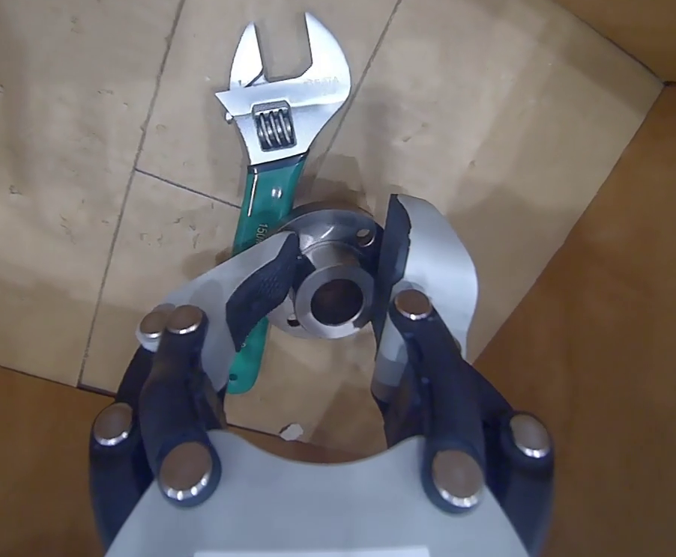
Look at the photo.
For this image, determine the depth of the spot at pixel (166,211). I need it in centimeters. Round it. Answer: I'd say 13 centimeters.
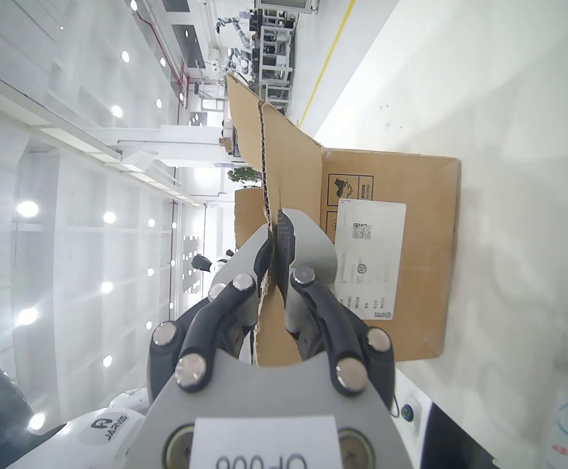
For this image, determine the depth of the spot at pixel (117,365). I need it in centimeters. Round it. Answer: I'd say 464 centimeters.
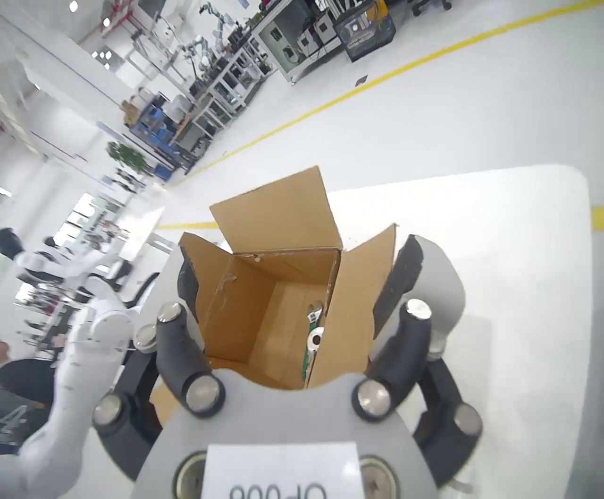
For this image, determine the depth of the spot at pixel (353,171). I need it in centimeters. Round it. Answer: I'd say 159 centimeters.
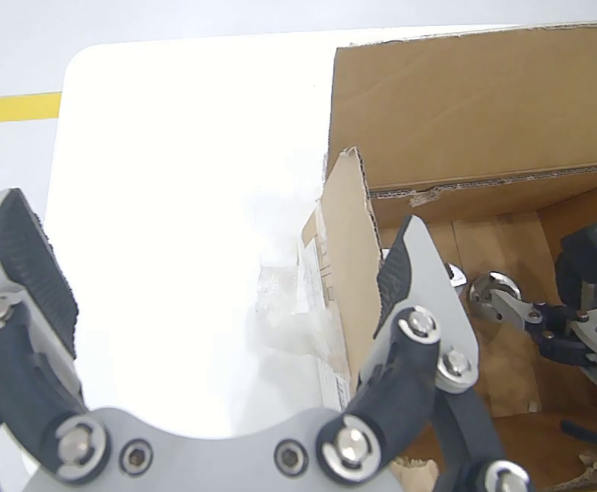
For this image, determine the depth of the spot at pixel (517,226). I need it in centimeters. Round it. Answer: I'd say 50 centimeters.
